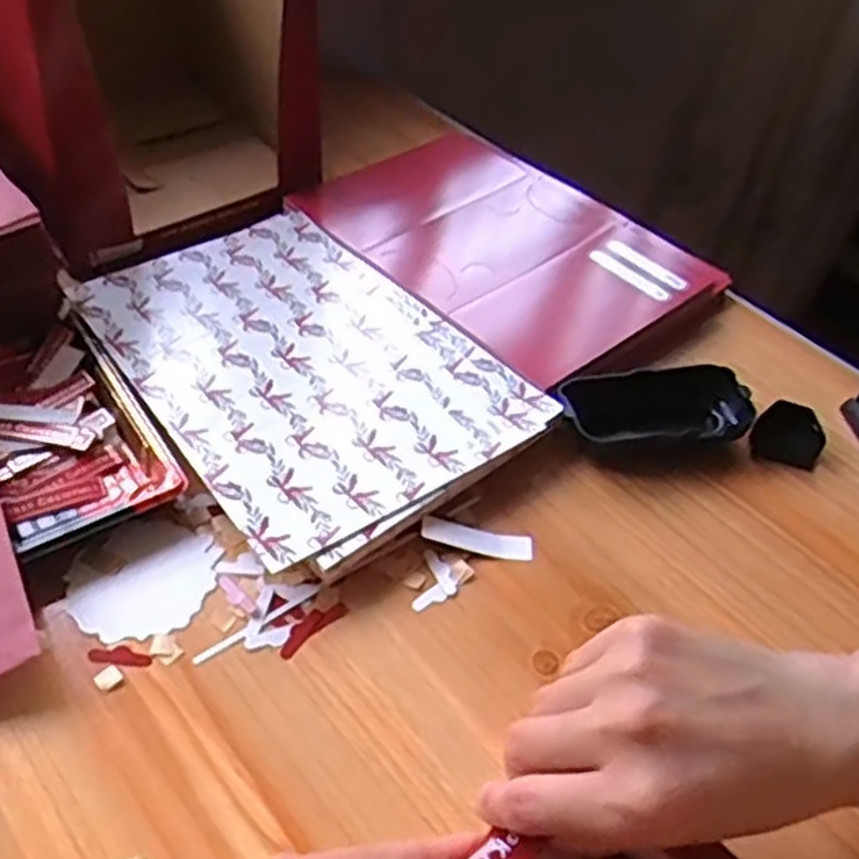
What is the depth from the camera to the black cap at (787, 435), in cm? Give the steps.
Edges: (753, 424), (825, 445)
Physical size across the view ≈ 4.5 cm
Size in the image = √((825 − 753)² + (445 − 424)²) = 75 px
Focal length ≈ 870 px
Depth = focal length × physical size / size in the image = 870 × 4.5 / 75 = 52.2 cm
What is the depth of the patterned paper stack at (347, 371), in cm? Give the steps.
Edges: (219, 236), (416, 509)
Physical size across the view ≈ 20.2 cm
Size in the image = √((416 − 219)² + (509 − 236)²) = 337 px
Depth = focal length × physical size / size in the image = 870 × 20.2 / 337 = 52.1 cm
